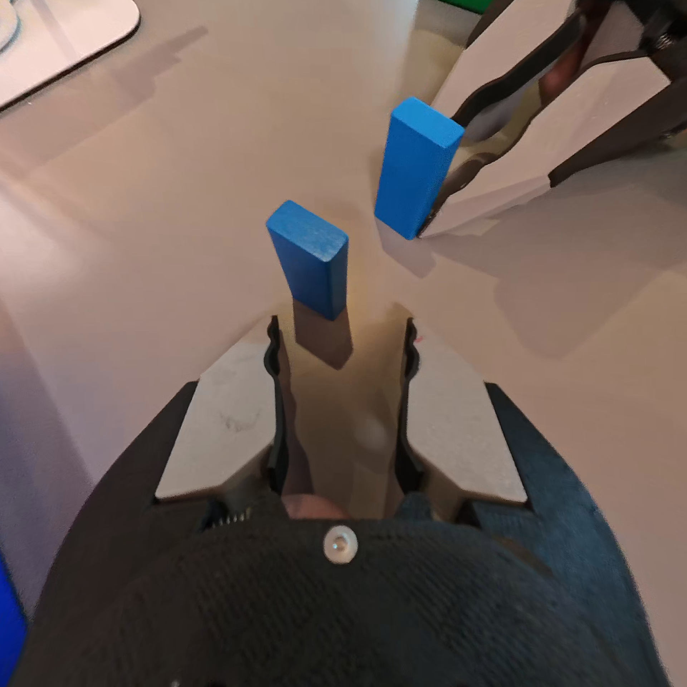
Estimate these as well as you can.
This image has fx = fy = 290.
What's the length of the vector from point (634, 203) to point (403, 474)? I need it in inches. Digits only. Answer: 9.2
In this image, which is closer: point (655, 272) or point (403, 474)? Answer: point (403, 474)
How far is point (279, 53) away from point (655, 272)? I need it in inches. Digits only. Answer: 11.6
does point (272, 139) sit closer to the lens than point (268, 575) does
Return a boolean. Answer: False
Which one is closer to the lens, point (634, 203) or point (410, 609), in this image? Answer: point (410, 609)
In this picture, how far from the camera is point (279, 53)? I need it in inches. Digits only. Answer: 8.6
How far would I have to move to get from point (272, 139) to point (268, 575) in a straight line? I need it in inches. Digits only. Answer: 9.2
